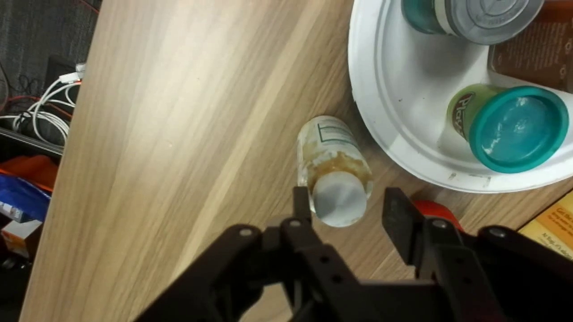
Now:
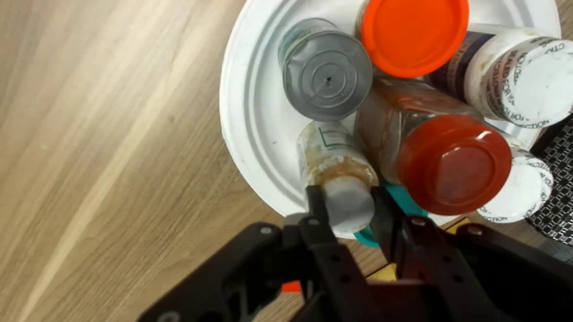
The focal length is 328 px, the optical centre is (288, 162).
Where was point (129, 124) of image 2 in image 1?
[250, 106]
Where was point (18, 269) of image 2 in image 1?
[149, 274]
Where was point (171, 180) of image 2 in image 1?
[293, 160]
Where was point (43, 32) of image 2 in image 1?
[167, 28]
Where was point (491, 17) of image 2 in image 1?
out of view
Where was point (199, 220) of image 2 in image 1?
hidden
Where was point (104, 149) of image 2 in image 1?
[226, 137]
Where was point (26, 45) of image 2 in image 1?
[152, 44]
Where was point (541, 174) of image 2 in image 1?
out of view
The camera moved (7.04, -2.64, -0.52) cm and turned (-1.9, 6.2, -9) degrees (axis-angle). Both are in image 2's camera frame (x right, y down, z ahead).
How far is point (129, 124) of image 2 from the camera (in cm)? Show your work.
Match in image 1: (250, 106)
Lens distortion: small
Without the rotation = (250, 106) rotated by (1.9, -6.2, 9) degrees = (224, 85)
Disparity in x = 224 - 129 = 95 px
Pixels from centre = 224 - 288 = -64 px
Depth = (focal length * move right - pixels from centre * move ahead) / disparity = (328 * 7.04 - (-64) * (-0.52)) / 95 = (2309.12 - 33.28) / 95 = 2275.84 / 95 = 24.0 cm
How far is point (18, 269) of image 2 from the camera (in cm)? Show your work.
Match in image 1: (149, 274)
Lens distortion: small
Without the rotation = (149, 274) rotated by (1.9, -6.2, 9) degrees = (91, 241)
Disparity in x = 91 - 18 = 73 px
Pixels from centre = 91 - 288 = -197 px
Depth = (focal length * move right - pixels from centre * move ahead) / disparity = (328 * 7.04 - (-197) * (-0.52)) / 73 = (2309.12 - 102.44) / 73 = 2206.68 / 73 = 30.2 cm
